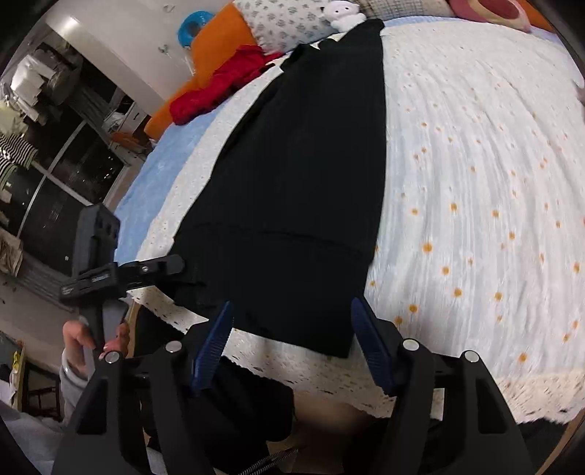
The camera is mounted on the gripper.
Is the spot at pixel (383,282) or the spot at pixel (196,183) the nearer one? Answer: The spot at pixel (383,282).
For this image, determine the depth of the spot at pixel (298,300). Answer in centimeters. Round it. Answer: 18 cm.
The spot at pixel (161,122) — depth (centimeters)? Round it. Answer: 87 cm.
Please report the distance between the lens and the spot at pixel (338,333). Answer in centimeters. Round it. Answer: 15 cm.
